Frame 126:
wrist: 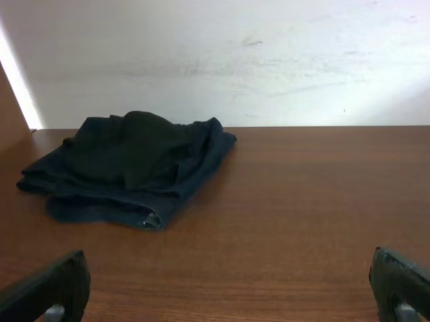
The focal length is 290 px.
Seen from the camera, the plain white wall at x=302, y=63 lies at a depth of 0.546 m.
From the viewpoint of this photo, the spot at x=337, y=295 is 0.263 m away.
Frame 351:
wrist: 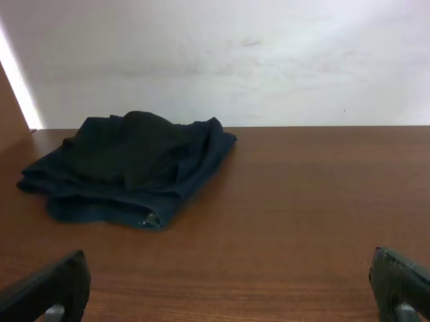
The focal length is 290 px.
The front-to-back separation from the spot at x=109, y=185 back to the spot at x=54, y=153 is 0.077 m.
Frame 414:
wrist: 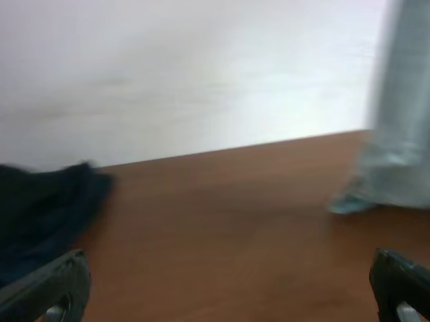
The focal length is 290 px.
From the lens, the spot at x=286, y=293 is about 0.301 m away.
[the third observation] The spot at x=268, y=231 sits 0.394 m from the camera.
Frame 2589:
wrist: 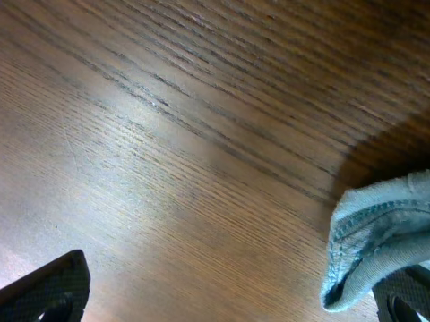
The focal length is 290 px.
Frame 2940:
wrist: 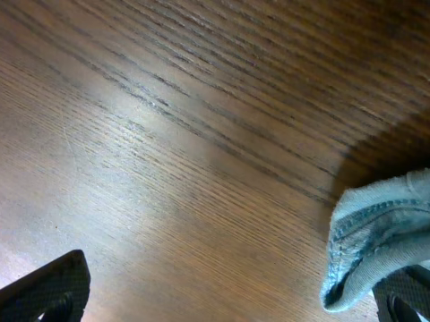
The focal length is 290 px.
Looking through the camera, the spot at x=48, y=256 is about 0.227 m away.
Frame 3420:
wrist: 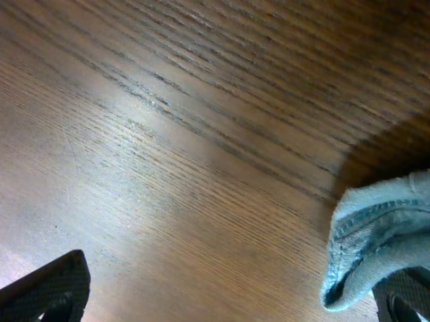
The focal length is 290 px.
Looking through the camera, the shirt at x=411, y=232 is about 0.077 m away.
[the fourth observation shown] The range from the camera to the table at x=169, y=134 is 0.103 m.
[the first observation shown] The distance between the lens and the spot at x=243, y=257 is 0.314 m.
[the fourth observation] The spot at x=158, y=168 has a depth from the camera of 0.116 m.
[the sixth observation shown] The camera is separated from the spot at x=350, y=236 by 0.086 m.
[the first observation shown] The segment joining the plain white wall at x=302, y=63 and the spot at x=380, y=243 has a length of 0.365 m.
